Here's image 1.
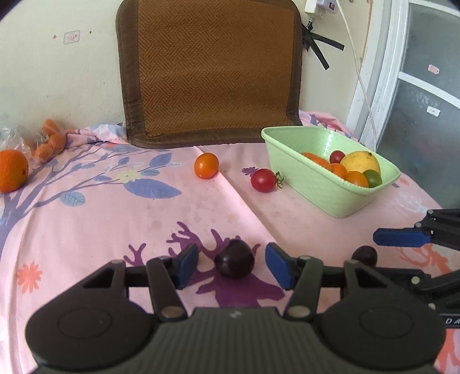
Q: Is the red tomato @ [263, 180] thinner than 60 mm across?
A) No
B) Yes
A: B)
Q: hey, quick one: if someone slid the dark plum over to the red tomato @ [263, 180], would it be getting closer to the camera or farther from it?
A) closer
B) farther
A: B)
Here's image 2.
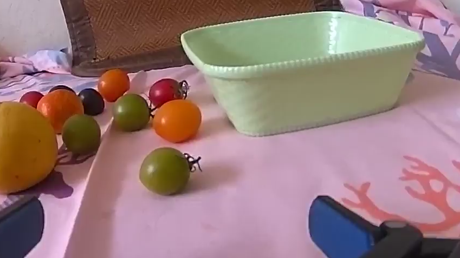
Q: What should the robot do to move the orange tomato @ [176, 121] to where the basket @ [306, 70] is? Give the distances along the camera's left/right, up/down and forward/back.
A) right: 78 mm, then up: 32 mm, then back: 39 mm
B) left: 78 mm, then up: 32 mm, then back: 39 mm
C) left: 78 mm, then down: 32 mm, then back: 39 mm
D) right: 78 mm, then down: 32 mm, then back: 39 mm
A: A)
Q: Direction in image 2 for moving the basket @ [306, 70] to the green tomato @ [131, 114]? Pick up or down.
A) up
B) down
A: B)
